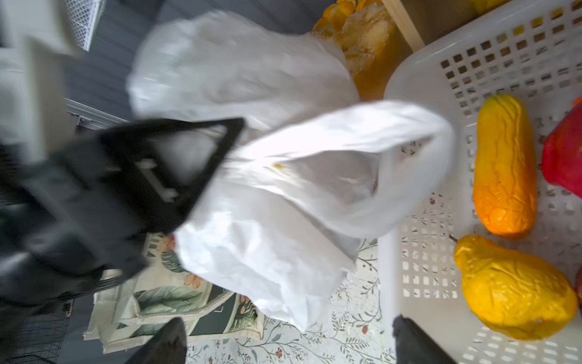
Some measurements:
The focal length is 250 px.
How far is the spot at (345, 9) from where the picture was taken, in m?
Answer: 0.457 meters
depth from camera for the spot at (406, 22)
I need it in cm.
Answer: 22.9 centimeters
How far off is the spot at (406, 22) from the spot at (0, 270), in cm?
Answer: 31.9 centimeters
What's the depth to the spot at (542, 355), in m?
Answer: 0.177 meters
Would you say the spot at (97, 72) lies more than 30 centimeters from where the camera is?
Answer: yes
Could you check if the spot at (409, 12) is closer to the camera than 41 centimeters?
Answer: yes
